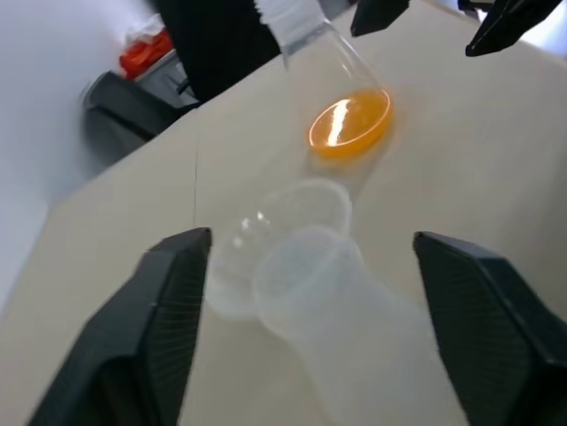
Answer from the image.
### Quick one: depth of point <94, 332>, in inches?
It's about 2.4 in away.

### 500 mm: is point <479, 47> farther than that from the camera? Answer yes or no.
No.

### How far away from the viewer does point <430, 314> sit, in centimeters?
Maybe 9.4 cm.

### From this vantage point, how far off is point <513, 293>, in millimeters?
Somewhere near 66 mm.

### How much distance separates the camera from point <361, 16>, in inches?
Around 10.2 in.

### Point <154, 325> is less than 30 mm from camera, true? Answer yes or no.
No.

